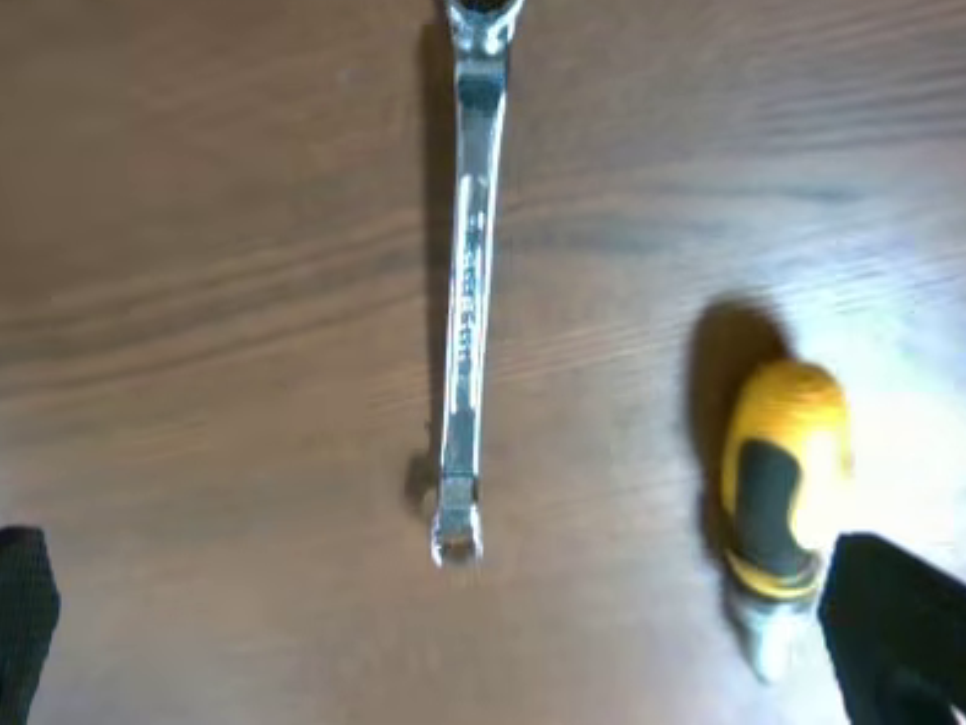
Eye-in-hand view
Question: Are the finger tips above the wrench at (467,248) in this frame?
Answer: No.

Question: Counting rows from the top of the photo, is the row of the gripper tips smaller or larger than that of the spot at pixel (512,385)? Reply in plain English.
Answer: The row number is larger for the gripper tips.

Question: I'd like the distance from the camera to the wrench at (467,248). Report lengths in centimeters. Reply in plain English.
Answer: The camera sees the wrench at (467,248) at a depth of 20.4 centimeters.

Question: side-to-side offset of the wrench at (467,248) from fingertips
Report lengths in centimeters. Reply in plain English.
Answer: The left/right displacement of the wrench at (467,248) relative to the tool tip is 0.7 centimeters right.

